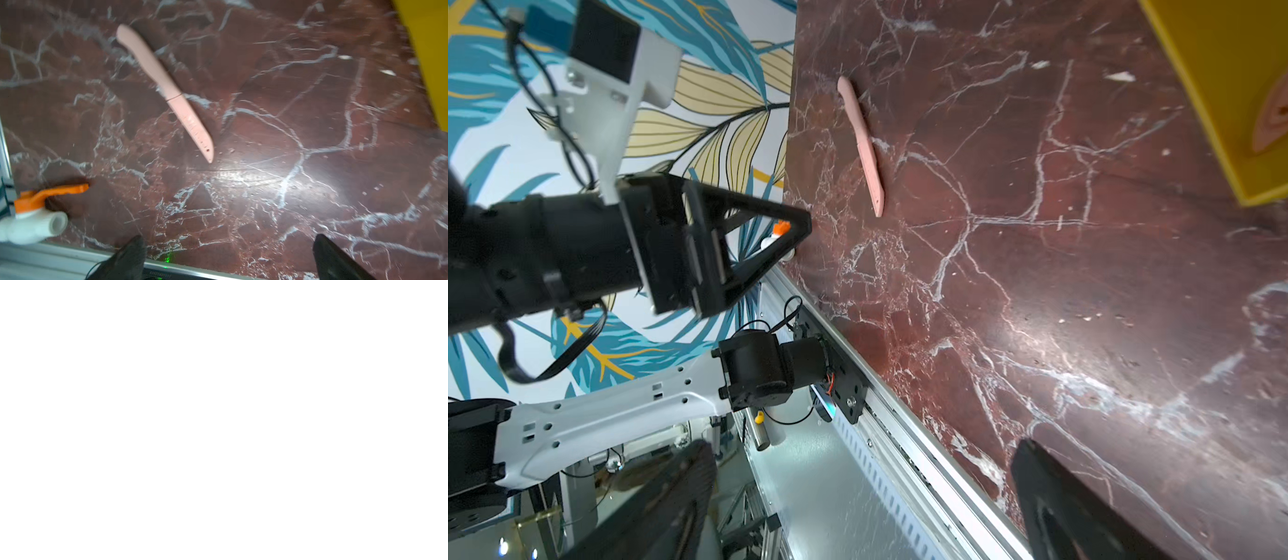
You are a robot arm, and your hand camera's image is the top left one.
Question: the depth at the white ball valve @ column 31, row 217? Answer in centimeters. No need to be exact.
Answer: 23

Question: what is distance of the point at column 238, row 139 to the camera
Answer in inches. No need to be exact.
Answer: 8

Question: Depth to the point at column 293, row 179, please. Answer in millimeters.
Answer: 220

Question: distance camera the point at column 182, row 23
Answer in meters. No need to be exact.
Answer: 0.19

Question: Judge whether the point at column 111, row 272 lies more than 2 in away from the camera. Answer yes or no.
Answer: yes

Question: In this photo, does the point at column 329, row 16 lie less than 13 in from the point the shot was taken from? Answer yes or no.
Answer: yes

